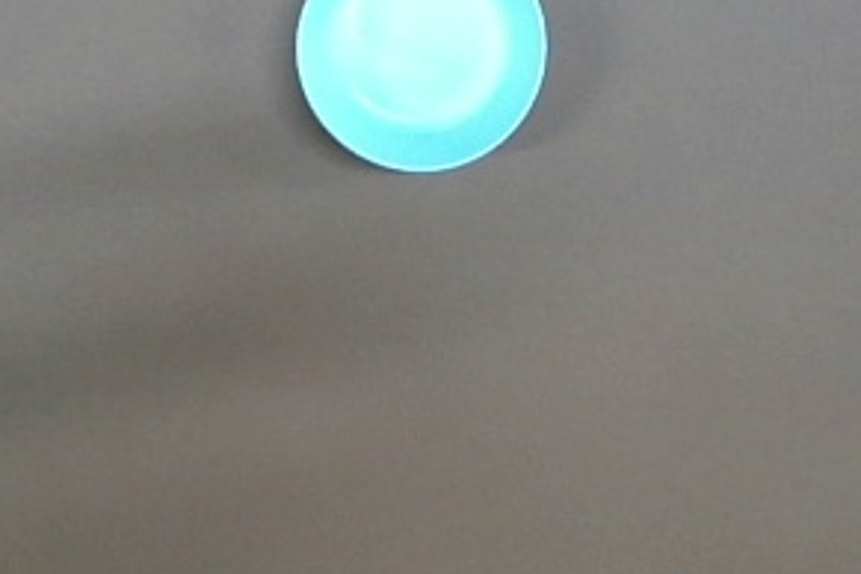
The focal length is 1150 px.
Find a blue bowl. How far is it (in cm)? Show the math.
Location: (421, 48)
Endpoints: (297, 47), (545, 47)
Size in pixels = 545 − 297 = 248 px
True size ≈ 12.5 cm
Depth = focal length × true size ÷ size in pixels = 1150 × 12.5 ÷ 248 = 58.0 cm
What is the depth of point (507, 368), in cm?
63.0
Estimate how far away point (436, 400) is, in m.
0.634
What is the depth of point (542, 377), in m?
0.631
